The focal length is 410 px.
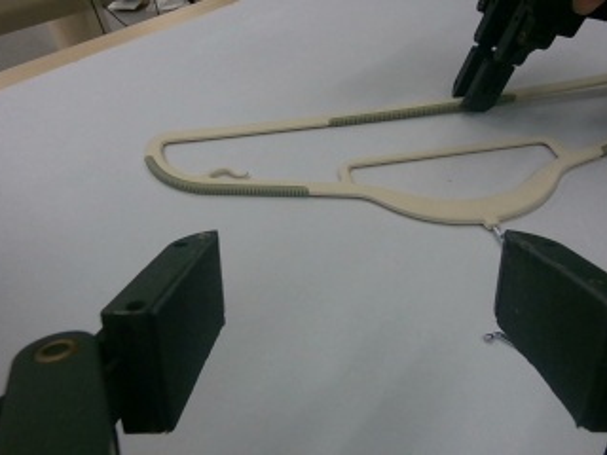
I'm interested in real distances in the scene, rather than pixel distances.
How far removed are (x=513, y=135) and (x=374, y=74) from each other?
0.137m

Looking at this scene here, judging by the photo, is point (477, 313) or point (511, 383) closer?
point (511, 383)

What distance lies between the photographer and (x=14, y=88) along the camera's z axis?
1.248 feet

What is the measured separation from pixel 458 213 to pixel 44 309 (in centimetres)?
23.2

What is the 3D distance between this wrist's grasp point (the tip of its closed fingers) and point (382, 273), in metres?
0.110

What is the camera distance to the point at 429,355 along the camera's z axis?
0.185 meters

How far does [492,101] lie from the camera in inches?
12.16

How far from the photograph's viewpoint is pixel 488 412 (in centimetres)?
16.6

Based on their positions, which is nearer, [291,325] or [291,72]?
[291,325]

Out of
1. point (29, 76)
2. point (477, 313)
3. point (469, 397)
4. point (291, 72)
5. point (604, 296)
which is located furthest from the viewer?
point (29, 76)

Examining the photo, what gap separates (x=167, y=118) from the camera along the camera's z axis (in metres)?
0.335

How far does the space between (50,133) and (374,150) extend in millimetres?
249

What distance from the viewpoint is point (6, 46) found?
6.000 ft

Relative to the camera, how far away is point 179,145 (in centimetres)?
31.1

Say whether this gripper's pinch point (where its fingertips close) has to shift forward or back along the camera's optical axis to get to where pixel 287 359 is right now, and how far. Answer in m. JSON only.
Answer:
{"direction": "forward", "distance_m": 0.076}

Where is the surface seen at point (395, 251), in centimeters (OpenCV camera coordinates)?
(5.2, 1.3, 22.8)

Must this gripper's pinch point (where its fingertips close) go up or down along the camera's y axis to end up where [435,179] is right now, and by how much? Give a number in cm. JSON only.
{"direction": "up", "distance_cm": 4.0}

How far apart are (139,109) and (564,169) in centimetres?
32.7

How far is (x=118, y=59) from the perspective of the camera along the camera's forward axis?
1.350 ft

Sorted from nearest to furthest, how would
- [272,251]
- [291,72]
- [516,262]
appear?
[516,262], [272,251], [291,72]

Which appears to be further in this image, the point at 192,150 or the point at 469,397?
the point at 192,150

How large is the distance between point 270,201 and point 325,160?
0.054m

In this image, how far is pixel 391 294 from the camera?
209 millimetres

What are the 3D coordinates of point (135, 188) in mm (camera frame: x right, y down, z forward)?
(-110, -26, 279)

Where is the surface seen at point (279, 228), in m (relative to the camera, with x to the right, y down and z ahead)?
(-0.014, 0.001, 0.246)

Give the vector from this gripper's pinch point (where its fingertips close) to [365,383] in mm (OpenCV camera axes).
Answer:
(10, 61, 66)
